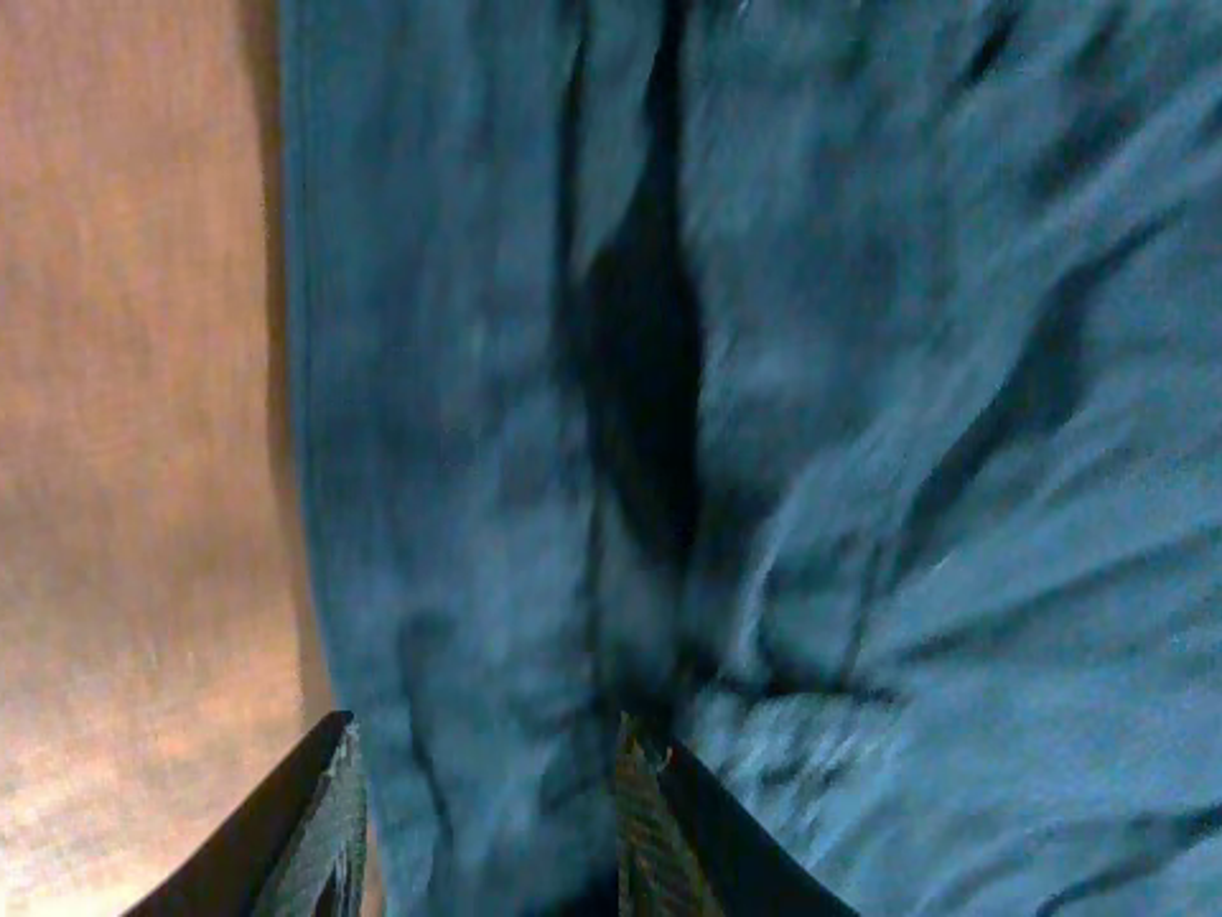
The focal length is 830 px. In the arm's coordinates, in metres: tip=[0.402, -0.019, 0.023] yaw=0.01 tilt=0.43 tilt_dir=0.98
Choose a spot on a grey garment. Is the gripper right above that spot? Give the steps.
Grey garment: pixel (933, 212)
Going straight down, the gripper lands at: (444, 668)
Gap right in the picture ≈ 0.073 m
Gap up in the picture ≈ 0.068 m
Picture right, in the arm's axes = (cos(yaw), sin(yaw)) = (cos(0.01), sin(0.01)) = (1.000, 0.010)
Picture up, in the arm's axes = (-sin(yaw), cos(yaw)) = (-0.010, 1.000)
Move = gap right × picture right + gap up × picture up = 0.073 × (1.000, 0.010) + 0.068 × (-0.010, 1.000) = (0.072, 0.069) m
New position = tip + move = (0.402, -0.019) + (0.072, 0.069) = (0.474, 0.050) m
Length of the move = √(0.072² + 0.069²) = 0.100 m
Lined up (within 0.02 m)? 0.100 ≥ 0.02, so no
